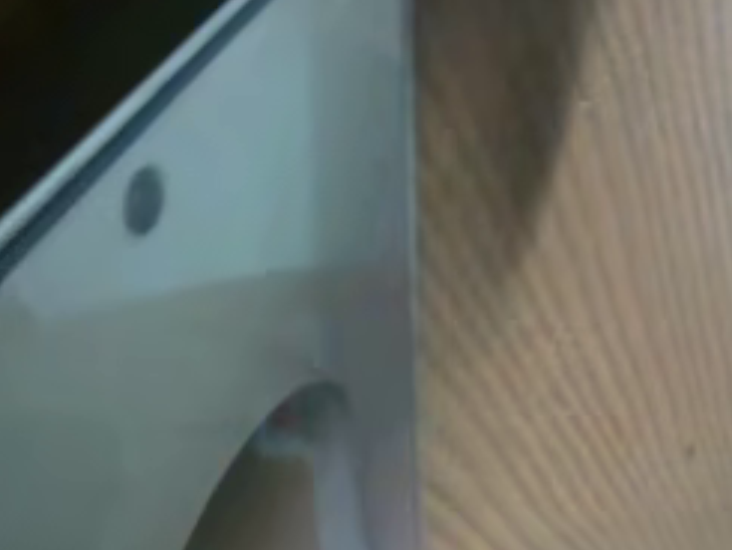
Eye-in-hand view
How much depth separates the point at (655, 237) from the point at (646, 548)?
8.4 cm
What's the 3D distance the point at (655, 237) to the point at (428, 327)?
5.0 cm
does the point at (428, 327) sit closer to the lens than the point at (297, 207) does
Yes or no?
no
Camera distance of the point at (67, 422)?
6.9 cm
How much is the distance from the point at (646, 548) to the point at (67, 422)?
19.6 cm
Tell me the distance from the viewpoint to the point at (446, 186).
10.8 cm
